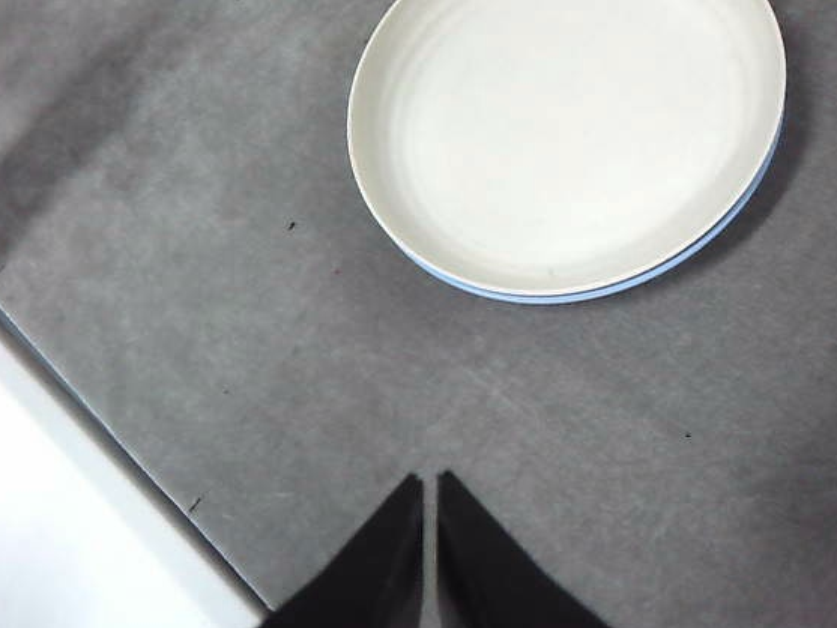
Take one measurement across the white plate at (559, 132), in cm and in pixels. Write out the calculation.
Real size: about 20.0 cm
Edges: (349, 138), (776, 138)
Apparent size = 776 - 349 = 427 px
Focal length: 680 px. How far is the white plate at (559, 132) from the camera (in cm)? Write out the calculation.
Depth = focal length * real size / apparent size = 680 * 20.0 / 427 = 31.9 cm
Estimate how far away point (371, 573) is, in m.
0.09
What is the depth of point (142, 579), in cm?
34.0
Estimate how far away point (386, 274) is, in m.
0.35
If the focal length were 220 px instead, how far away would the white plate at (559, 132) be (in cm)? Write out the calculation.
Depth = focal length * real size / apparent size = 220 * 20.0 / 427 = 10.3 cm
